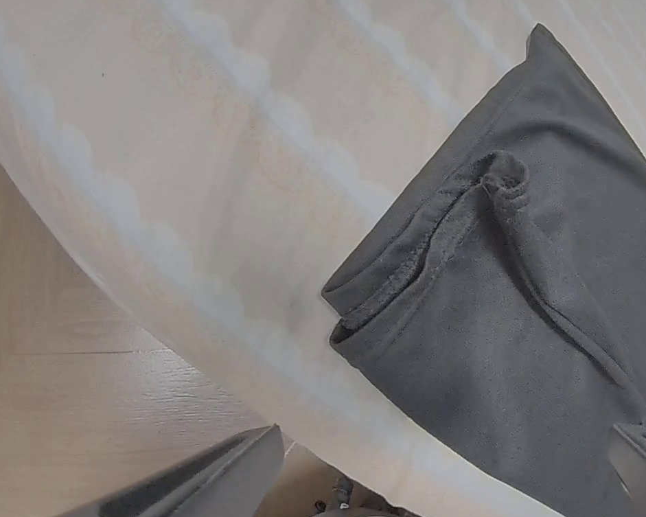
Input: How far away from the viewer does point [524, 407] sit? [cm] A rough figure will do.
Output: I'd say 16 centimetres.
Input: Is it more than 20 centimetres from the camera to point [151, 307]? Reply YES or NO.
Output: NO
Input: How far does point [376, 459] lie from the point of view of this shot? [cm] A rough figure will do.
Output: Around 16 centimetres.
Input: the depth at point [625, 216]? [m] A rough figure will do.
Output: I'd estimate 0.21 metres.
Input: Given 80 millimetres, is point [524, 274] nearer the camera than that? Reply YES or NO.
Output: NO
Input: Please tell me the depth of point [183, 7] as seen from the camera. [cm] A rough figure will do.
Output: 15 centimetres.
